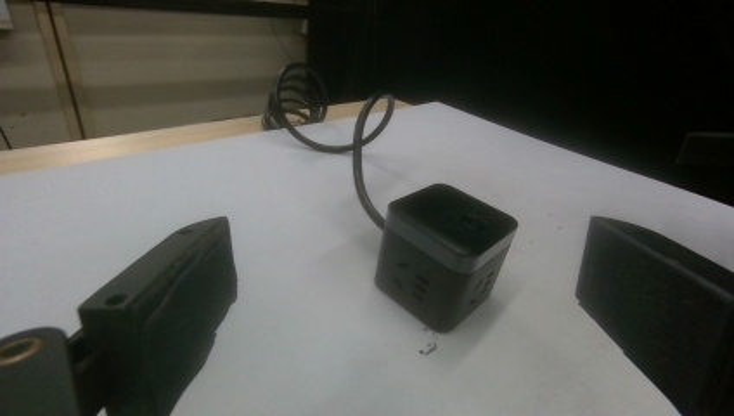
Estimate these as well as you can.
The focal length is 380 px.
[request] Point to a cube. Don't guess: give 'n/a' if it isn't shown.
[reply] <444, 255>
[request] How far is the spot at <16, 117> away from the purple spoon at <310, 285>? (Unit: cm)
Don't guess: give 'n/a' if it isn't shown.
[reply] n/a
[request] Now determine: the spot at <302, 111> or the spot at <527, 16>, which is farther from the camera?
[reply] The spot at <527, 16>
